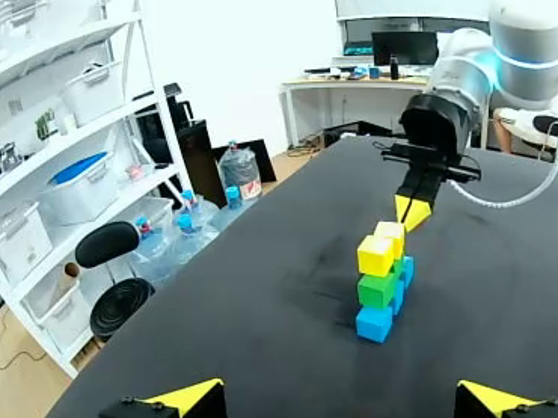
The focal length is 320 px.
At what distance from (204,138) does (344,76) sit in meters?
1.464

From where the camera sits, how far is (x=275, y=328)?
1.181ft

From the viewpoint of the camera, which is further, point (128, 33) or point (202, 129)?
point (202, 129)

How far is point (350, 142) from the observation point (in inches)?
35.22

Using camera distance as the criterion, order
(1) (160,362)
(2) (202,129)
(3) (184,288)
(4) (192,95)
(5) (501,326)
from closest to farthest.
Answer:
(5) (501,326) → (1) (160,362) → (3) (184,288) → (2) (202,129) → (4) (192,95)

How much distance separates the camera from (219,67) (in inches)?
96.82

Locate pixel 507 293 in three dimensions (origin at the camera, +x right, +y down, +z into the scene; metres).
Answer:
(0.285, 0.097, 0.313)

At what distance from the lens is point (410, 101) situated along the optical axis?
34.2cm

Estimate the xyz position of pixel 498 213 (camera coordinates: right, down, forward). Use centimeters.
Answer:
(38.2, -0.7, 46.5)

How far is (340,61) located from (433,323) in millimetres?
3521

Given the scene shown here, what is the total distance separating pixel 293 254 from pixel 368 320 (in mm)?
199

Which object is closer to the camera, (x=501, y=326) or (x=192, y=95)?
(x=501, y=326)

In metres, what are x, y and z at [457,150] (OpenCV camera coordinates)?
(0.214, -0.082, 0.345)

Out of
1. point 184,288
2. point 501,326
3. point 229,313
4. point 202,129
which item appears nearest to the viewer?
point 501,326

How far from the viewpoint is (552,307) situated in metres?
0.271

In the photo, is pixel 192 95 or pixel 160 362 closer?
pixel 160 362

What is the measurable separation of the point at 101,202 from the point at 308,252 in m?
1.268

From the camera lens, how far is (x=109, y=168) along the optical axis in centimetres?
137.8

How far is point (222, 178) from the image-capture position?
227.8cm

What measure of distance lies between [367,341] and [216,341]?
0.182 metres

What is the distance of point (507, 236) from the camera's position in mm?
409

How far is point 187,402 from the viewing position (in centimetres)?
8.1

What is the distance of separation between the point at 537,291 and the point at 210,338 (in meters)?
0.431
